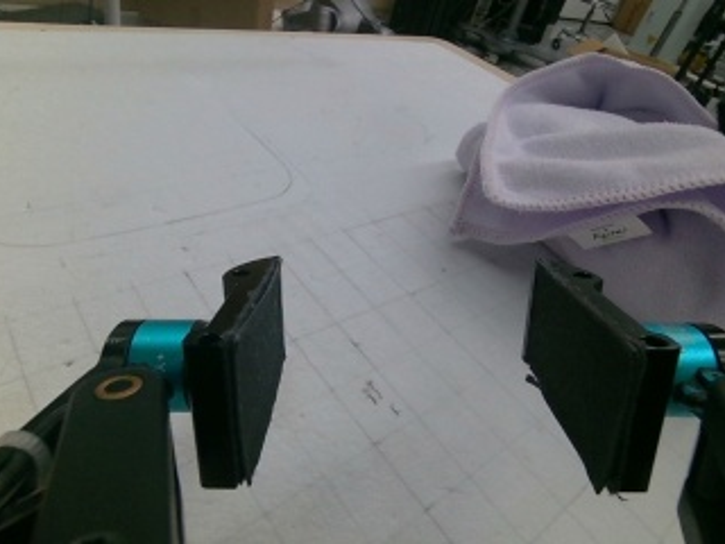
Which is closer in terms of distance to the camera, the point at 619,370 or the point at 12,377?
the point at 619,370

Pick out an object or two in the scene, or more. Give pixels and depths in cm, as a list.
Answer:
- towel (626, 193): 19.8 cm

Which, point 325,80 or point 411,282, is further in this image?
point 325,80

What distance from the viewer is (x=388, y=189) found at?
0.908 feet

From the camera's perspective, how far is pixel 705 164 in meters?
0.197

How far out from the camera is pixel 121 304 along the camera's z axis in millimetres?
170

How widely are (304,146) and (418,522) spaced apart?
0.217 m

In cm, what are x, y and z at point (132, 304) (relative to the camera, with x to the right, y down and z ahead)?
(-8.1, 1.2, 17.1)

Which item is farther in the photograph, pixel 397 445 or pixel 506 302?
pixel 506 302

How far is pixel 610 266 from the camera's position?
0.788ft

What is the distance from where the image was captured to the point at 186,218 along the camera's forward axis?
0.214m

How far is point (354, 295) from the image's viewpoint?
0.204 meters

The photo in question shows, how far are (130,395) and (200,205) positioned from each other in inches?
6.77

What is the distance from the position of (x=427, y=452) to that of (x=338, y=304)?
0.221 feet

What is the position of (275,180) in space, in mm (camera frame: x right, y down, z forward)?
(-45, -48, 256)

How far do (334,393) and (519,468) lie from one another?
6.5 cm

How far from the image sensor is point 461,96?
1.435 feet

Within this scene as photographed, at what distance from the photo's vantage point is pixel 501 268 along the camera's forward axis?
24.5cm
